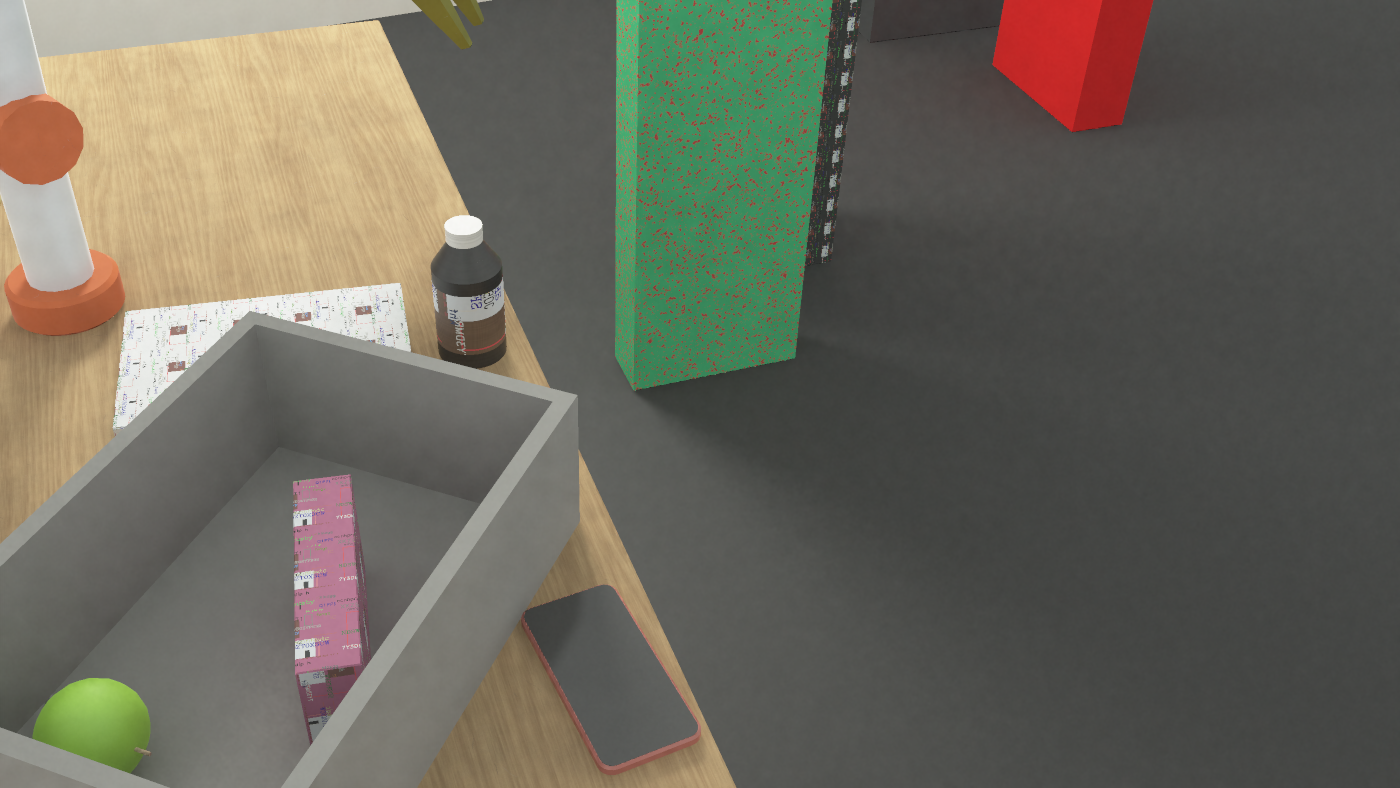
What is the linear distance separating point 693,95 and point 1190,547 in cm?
100.6

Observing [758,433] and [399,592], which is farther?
[758,433]

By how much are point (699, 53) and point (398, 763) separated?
1393 millimetres

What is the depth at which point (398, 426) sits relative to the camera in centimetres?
102.2

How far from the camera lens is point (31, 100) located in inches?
42.18

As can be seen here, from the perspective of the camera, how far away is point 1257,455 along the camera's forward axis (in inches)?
89.98

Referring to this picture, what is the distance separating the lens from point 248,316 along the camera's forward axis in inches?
40.01

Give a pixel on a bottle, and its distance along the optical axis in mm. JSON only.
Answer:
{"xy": [468, 296], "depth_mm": 1127}

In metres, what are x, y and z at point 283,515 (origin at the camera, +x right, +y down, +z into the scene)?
(-0.305, 0.089, 1.023)

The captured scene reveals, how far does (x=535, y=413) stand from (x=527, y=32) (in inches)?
104.22

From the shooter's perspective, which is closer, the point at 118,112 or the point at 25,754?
the point at 25,754

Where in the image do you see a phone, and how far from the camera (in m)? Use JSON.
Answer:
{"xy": [610, 679], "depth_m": 0.910}

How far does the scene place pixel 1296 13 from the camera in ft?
12.221

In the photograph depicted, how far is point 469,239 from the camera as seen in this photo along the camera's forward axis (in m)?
1.111

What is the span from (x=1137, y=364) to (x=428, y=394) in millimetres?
1764

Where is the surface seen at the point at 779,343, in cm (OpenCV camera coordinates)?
(13.7, -8.7, 240.0)

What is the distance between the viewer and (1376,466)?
89.61 inches

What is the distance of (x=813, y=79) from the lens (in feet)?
6.886

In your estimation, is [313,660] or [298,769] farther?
[313,660]
